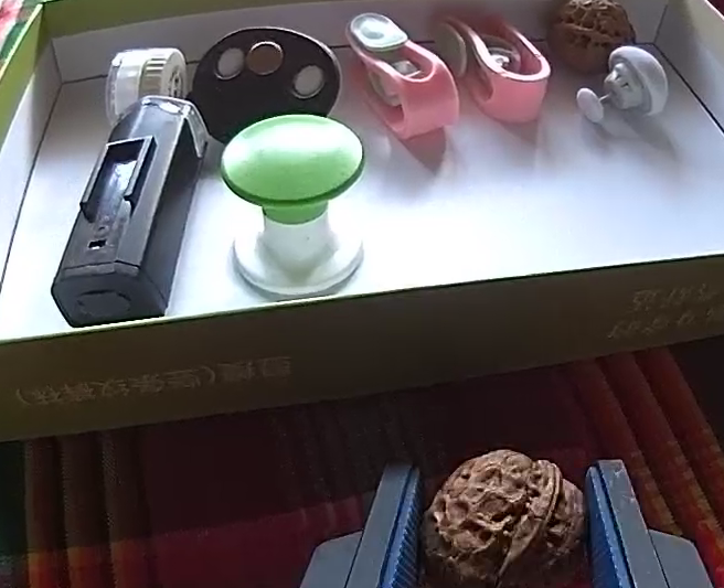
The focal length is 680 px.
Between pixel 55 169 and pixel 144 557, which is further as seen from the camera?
pixel 55 169

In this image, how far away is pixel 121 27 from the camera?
0.218 metres

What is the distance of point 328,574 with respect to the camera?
90mm

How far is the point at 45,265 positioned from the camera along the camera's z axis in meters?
0.174

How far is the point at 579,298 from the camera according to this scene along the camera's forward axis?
0.134 m

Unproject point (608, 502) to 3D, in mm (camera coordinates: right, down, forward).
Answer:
(39, 34, 101)

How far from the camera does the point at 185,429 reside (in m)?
0.148

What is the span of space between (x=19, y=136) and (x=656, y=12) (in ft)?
0.784

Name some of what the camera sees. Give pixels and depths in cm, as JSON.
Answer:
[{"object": "brown walnut", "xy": [500, 536], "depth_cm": 10.3}, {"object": "green cardboard box", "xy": [328, 357], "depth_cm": 13.5}, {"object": "green knob", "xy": [293, 205], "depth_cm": 14.6}, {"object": "black disc", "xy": [270, 77], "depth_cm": 19.8}, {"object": "white hook", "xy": [630, 84], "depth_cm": 20.5}]

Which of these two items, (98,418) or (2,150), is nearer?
(98,418)

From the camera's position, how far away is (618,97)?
0.211 m

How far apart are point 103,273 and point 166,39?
0.116m

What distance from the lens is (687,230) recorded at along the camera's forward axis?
18.6cm

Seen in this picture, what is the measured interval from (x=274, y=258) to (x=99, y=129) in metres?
0.091

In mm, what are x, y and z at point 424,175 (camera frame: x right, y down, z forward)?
(18, -35, 197)

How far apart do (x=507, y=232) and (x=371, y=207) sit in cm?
3.8

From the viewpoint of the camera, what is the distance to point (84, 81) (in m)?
0.230

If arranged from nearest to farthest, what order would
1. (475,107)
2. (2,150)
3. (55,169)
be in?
(2,150) → (55,169) → (475,107)
